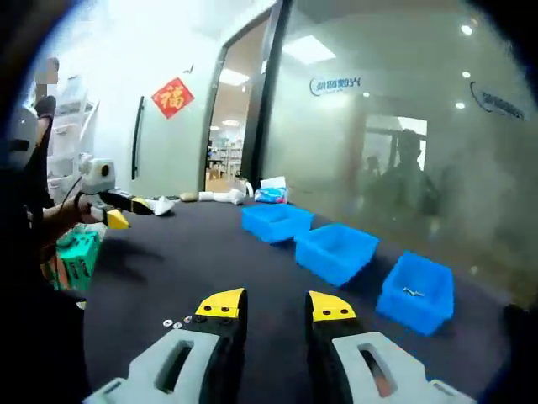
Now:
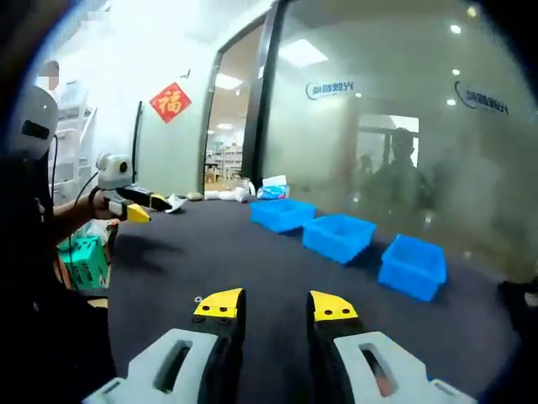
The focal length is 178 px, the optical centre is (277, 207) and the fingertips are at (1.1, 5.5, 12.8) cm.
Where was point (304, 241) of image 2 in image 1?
[297, 257]
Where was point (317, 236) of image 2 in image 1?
[311, 252]
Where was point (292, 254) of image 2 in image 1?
[283, 269]
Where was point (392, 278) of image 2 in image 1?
[393, 308]
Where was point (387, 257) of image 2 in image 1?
[388, 285]
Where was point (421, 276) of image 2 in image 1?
[425, 309]
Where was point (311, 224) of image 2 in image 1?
[305, 238]
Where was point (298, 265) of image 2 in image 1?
[290, 280]
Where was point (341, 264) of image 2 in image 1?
[336, 287]
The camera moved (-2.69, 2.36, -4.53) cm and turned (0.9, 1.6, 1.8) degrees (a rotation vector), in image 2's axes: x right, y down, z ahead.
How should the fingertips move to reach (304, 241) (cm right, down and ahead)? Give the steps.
In image 1: (297, 257)
Lens distortion: small
Corrected for the turn = (297, 257) rotated by (-0.9, -1.6, -1.8) degrees = (294, 259)
Disparity in y = 259 - 241 = 18 px
Pixels from centre = 259 - 207 = 52 px
Depth = (focal length * move down - pixels from centre * move ahead) / disparity = (178 * 2.36 - 52 * (-4.53)) / 18 = (420.08 - (-235.56)) / 18 = 655.64 / 18 = 36.4 cm
Right of the camera: about 5.7 cm
Down from the camera: about 7.2 cm
From the fingertips = (right, down, depth) - fingertips = (5.7, 7.2, 36.4) - (1.1, 5.5, 12.8) = (4.6, 1.7, 23.6) cm
Would the fingertips close on that exact spot? no
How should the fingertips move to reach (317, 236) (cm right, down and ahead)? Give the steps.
In image 1: (311, 252)
Lens distortion: small
Corrected for the turn = (311, 252) rotated by (-0.9, -1.6, -1.8) degrees = (307, 254)
Disparity in y = 254 - 236 = 18 px
Pixels from centre = 254 - 207 = 47 px
Depth = (focal length * move down - pixels from centre * move ahead) / disparity = (178 * 2.36 - 47 * (-4.53)) / 18 = (420.08 - (-212.91)) / 18 = 632.99 / 18 = 35.2 cm
Right of the camera: about 8.1 cm
Down from the camera: about 5.8 cm
From the fingertips = (right, down, depth) - fingertips = (8.1, 5.8, 35.2) - (1.1, 5.5, 12.8) = (7.0, 0.3, 22.4) cm
Would the fingertips close on that exact spot? no
